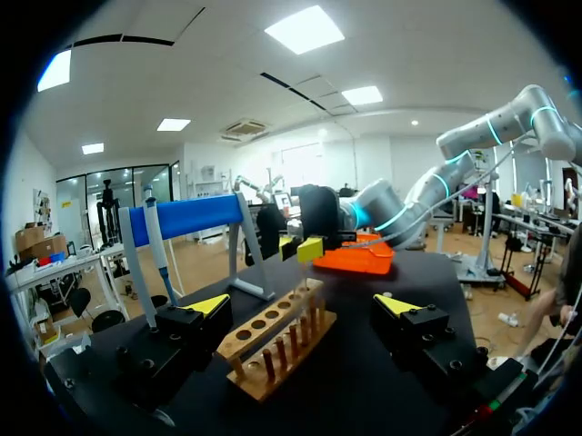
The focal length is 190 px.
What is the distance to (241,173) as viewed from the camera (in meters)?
5.33

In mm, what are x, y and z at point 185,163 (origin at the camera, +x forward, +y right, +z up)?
(4000, -2874, 1583)

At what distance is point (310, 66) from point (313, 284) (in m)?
2.58

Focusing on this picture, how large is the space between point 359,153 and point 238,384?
18.173 ft

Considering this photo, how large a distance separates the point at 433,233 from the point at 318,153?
3.91 m

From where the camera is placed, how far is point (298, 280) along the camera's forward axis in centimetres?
56.3

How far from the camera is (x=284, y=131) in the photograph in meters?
4.23

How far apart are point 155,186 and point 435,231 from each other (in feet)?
24.69

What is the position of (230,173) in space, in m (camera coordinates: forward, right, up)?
(4.861, -1.902, 1.480)

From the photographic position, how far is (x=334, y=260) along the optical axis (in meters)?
0.62

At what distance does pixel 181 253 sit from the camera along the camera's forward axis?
3.34 metres

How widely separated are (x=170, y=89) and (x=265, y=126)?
2573 mm

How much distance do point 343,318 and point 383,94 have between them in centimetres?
344.1

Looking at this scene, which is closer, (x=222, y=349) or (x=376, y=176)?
(x=222, y=349)

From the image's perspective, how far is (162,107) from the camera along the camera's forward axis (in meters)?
2.02

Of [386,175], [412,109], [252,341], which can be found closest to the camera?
[252,341]

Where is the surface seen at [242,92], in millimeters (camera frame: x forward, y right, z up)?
(2282, -875, 2034)

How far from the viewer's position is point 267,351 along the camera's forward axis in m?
0.21

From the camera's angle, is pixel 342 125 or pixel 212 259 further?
pixel 342 125

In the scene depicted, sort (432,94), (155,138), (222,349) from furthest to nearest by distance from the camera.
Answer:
(155,138)
(432,94)
(222,349)

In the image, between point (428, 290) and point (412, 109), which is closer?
point (428, 290)

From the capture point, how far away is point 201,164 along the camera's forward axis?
4.34 meters

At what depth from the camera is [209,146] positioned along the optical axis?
4470 millimetres
